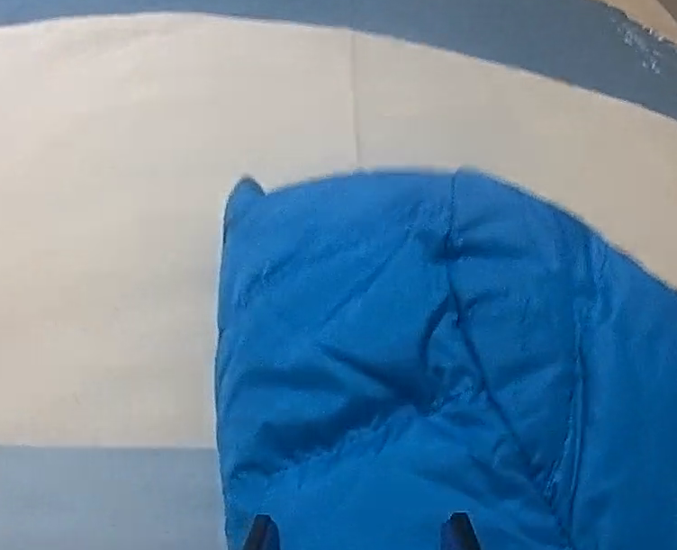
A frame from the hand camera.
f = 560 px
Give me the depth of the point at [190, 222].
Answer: Approx. 11 inches
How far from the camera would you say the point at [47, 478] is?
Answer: Approx. 8 inches
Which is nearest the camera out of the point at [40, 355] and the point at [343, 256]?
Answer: The point at [343, 256]
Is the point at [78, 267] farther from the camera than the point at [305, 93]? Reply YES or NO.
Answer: NO
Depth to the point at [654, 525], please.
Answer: Approx. 4 inches
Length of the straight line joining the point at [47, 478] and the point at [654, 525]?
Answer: Approx. 9 inches
